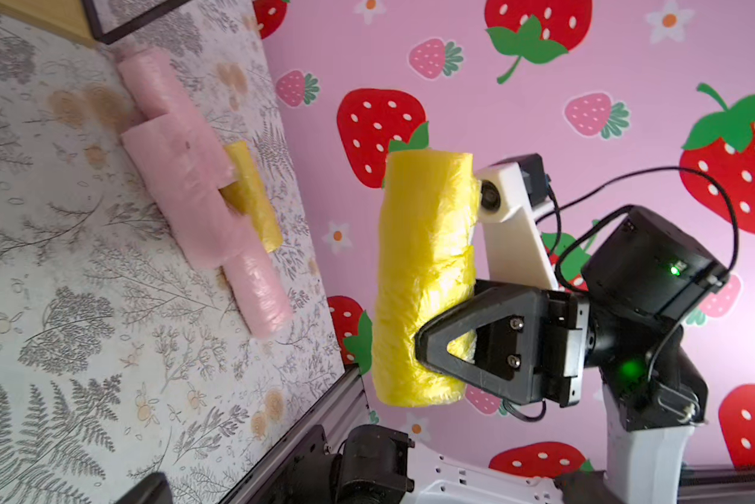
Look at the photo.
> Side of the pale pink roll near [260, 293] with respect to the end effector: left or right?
Left
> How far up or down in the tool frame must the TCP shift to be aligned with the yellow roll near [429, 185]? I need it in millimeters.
Up: 26 mm
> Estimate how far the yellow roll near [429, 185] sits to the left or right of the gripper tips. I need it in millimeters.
Right: 27 mm
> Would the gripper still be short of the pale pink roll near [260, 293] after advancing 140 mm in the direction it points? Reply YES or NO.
YES
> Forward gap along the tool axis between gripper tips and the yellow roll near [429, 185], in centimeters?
~13.8 cm
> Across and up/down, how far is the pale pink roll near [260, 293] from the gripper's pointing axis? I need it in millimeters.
Left: 134 mm / down: 158 mm
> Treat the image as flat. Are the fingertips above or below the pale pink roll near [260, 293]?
Below
